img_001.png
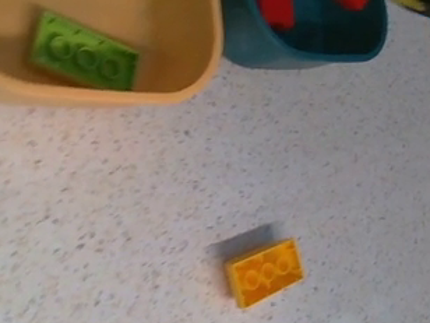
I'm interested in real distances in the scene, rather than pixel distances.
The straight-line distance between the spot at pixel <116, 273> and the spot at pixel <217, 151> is 12 centimetres.
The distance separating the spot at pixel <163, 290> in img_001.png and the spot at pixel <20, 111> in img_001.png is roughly 14 centimetres.
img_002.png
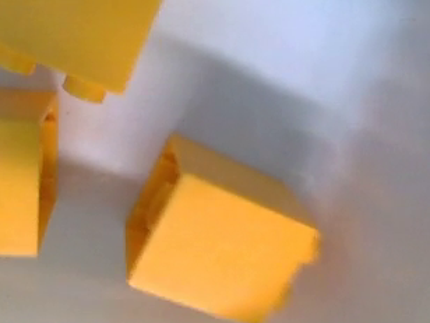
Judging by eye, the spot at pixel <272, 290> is 14 centimetres from the camera.
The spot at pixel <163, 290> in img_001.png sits 35 centimetres from the camera.
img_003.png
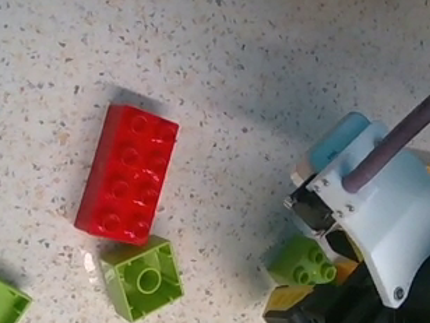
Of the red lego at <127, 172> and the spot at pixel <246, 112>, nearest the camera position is the red lego at <127, 172>.
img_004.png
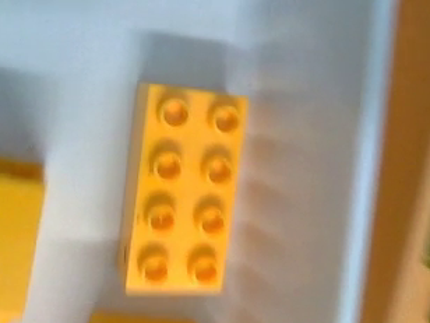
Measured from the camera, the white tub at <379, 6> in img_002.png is 15 centimetres away.
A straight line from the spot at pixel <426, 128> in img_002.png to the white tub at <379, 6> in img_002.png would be 4 centimetres long.
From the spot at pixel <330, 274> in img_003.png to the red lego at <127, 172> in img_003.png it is 16 centimetres.
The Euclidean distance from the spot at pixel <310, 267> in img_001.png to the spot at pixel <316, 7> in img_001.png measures 23 centimetres.
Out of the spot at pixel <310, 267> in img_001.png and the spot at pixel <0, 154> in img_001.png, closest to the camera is the spot at pixel <0, 154> in img_001.png.
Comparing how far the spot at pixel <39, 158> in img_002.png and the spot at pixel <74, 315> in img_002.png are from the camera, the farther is the spot at pixel <74, 315> in img_002.png.
